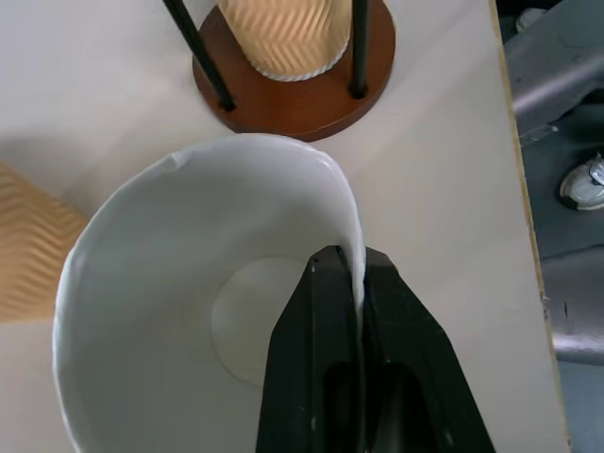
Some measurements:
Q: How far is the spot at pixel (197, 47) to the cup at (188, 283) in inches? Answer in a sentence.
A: The cup at (188, 283) lies at a distance from the spot at pixel (197, 47) of about 4.0 in.
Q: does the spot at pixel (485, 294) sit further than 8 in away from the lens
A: Nope
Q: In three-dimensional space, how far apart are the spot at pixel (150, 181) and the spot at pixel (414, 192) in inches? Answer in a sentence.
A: The segment joining the spot at pixel (150, 181) and the spot at pixel (414, 192) has a length of 5.1 in.
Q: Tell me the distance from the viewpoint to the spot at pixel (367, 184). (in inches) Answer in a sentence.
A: The spot at pixel (367, 184) has a depth from the camera of 7.1 in.
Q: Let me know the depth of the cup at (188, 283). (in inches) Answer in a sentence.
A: The camera is separated from the cup at (188, 283) by 4.6 in.
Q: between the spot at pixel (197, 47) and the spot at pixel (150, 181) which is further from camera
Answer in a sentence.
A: Of the spot at pixel (197, 47) and the spot at pixel (150, 181), the one sitting further away is the spot at pixel (197, 47).
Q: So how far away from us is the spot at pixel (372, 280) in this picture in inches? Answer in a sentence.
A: Looking through the camera, the spot at pixel (372, 280) is about 2.8 in away.
